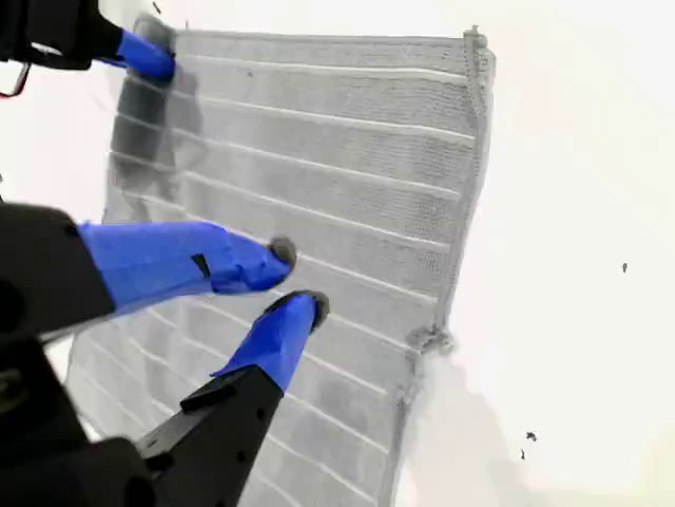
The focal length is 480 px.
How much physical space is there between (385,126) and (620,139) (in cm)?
10.5

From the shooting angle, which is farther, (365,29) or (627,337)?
(365,29)

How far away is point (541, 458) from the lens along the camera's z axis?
0.192m

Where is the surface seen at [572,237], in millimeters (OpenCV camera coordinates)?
(93, -6, 193)

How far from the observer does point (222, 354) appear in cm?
29.5

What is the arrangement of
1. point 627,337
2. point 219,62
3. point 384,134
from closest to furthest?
point 627,337 → point 384,134 → point 219,62

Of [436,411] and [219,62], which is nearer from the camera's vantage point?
[436,411]

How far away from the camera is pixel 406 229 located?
0.755 ft

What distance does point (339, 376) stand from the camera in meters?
0.246

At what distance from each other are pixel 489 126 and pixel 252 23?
0.578 feet

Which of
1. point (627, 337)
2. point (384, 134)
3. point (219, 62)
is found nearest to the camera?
point (627, 337)

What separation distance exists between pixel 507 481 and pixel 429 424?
0.038 metres

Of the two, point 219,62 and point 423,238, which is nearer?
point 423,238

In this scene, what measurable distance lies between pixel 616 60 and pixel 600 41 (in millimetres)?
11

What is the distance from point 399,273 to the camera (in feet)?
0.760

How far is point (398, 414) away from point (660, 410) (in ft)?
0.346

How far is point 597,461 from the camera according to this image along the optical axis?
18.1 cm

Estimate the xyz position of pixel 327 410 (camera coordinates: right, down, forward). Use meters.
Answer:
(-0.007, 0.082, 0.249)

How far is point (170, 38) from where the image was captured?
1.143 feet

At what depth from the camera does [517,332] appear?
0.202 metres

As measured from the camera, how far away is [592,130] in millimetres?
191

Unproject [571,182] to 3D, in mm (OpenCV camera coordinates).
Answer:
(93, -29, 194)

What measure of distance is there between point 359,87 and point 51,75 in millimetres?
354
